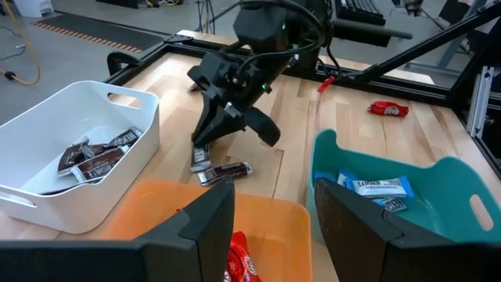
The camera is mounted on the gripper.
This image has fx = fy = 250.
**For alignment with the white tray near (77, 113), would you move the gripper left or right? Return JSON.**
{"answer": "left"}

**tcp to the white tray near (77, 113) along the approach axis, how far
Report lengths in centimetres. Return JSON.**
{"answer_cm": 27.4}

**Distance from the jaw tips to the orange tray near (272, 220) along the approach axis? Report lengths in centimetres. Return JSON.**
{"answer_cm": 14.0}

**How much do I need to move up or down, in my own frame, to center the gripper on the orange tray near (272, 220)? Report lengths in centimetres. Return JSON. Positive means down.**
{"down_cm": 12.2}

